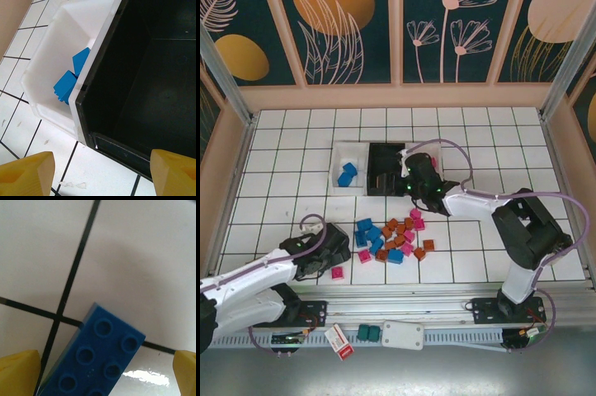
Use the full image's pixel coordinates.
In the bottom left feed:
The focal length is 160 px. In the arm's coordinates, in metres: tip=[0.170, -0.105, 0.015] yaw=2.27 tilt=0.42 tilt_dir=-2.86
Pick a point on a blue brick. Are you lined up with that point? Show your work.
Blue brick: at (96, 359)
Spot straight below the gripper: (106, 357)
Error right in the image ~ -0.006 m
Error up in the image ~ 0.002 m
Image right, in the arm's axes = (cos(yaw), sin(yaw)) = (cos(2.27), sin(2.27)) = (-0.644, 0.765)
Image up, in the arm's axes = (-sin(yaw), cos(yaw)) = (-0.765, -0.644)
Move = error right * image right + error up * image up = -0.006 * (-0.644, 0.765) + 0.002 * (-0.765, -0.644) = (0.002, -0.006) m
New position = tip + move = (0.170, -0.105) + (0.002, -0.006) = (0.172, -0.111) m
Distance to move = sqrt(0.002**2 + (-0.006)**2) = 0.006 m
Lined up (within 0.02 m)? 0.006 < 0.02, so yes
